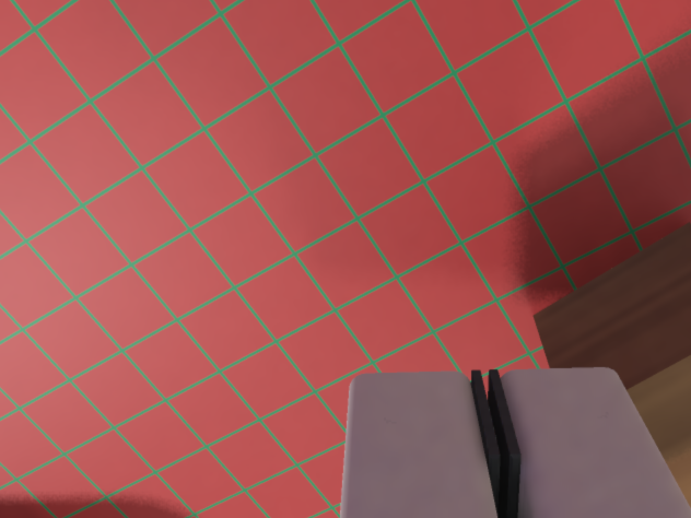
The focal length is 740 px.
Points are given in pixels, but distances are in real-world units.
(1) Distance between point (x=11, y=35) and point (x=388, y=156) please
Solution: Somewhere around 5.1 centimeters.
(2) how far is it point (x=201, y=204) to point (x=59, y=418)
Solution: Roughly 4.6 centimeters.
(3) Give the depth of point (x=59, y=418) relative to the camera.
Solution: 12.4 centimeters or so.
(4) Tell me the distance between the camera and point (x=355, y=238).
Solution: Close to 10.7 centimeters.
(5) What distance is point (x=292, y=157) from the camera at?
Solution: 10.3 centimeters.
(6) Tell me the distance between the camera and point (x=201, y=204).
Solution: Depth: 10.6 centimeters.
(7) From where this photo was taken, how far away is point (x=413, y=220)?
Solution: Roughly 10.5 centimeters.
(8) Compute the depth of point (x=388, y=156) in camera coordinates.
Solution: About 10.1 centimeters from the camera.
